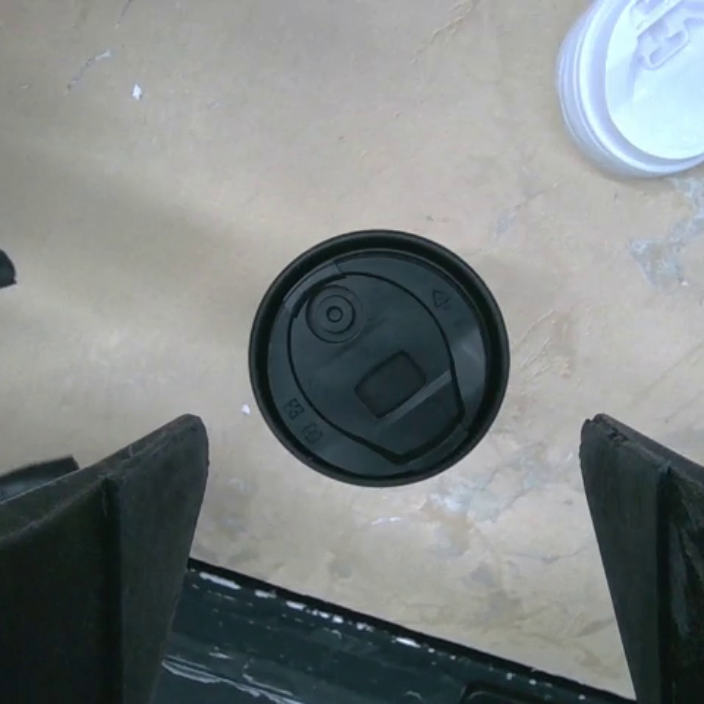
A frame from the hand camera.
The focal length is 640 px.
<question>Not the length, the width: how wide is the black lid at (377, 333), in centimeters? Leave out the unit.</question>
<answer>8.6</answer>
